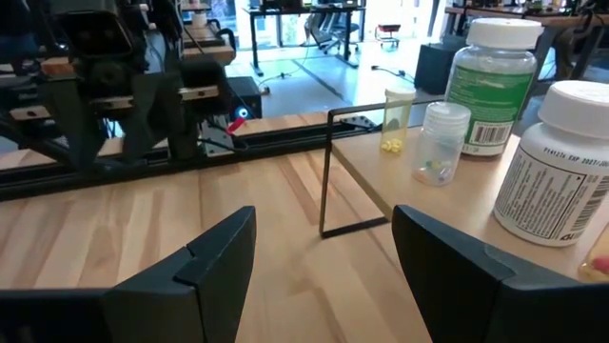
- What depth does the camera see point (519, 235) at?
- 198 millimeters.
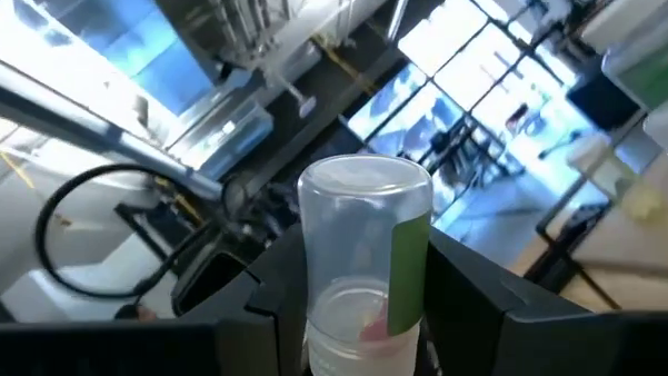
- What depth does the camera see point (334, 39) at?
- 4378 millimeters.
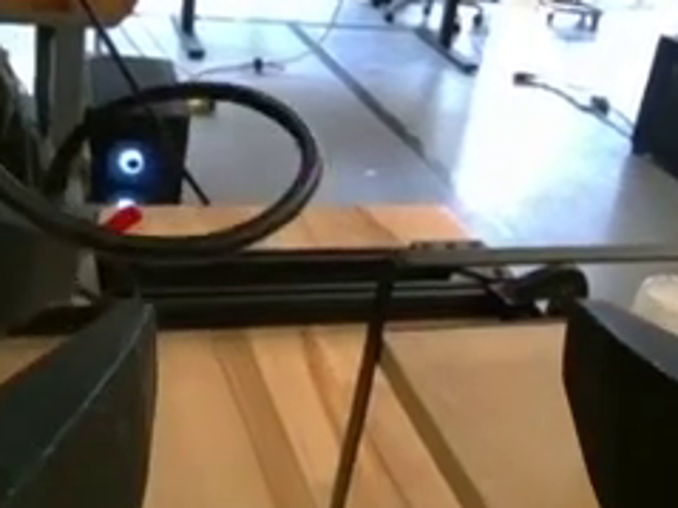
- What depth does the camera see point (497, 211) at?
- 3001 millimeters.
